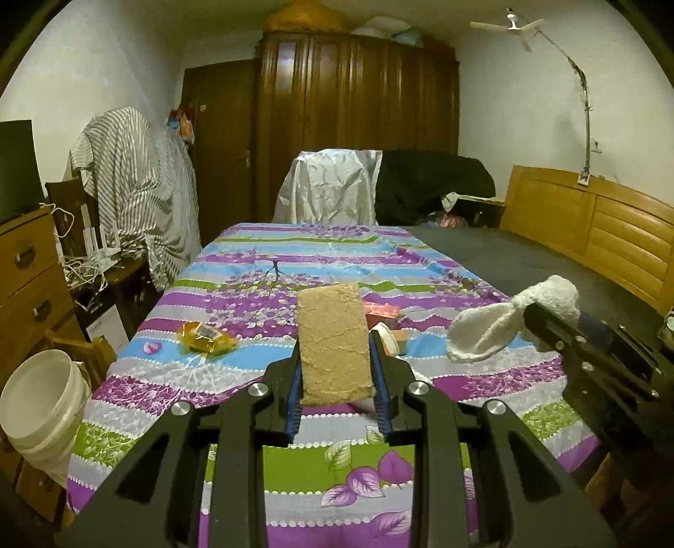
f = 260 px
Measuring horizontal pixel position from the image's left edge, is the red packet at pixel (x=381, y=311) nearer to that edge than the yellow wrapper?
No
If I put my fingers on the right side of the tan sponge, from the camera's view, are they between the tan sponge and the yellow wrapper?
No
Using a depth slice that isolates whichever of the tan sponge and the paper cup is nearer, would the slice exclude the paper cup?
Yes
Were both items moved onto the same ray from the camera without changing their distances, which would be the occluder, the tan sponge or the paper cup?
The tan sponge
